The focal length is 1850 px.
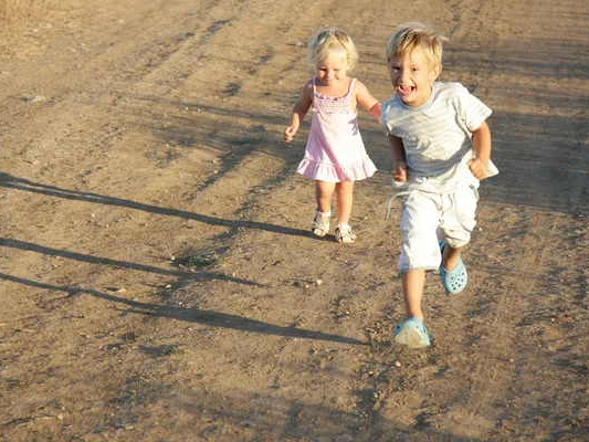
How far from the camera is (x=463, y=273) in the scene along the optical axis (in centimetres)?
1023

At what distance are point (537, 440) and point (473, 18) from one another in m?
21.2

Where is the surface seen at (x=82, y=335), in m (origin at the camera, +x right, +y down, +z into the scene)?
(-1.11, 0.60, 9.64)

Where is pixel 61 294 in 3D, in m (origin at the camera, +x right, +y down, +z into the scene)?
(-1.35, 0.43, 10.71)

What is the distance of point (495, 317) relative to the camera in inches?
396

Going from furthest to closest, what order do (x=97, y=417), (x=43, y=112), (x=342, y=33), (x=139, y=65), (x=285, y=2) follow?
1. (x=285, y=2)
2. (x=139, y=65)
3. (x=43, y=112)
4. (x=342, y=33)
5. (x=97, y=417)

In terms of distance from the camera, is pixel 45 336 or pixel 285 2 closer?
pixel 45 336

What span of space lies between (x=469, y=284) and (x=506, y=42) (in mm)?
14711

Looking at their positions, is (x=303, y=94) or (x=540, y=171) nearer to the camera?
(x=303, y=94)

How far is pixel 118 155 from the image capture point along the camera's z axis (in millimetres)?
15964

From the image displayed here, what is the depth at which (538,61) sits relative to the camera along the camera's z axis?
23384 millimetres

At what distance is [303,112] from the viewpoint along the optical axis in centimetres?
1250

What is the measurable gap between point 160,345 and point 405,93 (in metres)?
1.78

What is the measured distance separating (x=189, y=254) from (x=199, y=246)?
0.28 meters

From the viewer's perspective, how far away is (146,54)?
898 inches

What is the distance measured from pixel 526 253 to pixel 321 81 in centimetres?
176

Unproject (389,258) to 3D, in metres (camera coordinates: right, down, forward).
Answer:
(0.61, 0.24, 11.97)

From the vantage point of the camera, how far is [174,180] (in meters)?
14.9

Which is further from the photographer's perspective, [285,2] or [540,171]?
[285,2]

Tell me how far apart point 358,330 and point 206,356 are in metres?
0.99

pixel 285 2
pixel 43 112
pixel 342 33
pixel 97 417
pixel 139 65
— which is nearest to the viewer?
pixel 97 417

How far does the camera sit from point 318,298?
34.9 feet

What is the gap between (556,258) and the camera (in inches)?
467
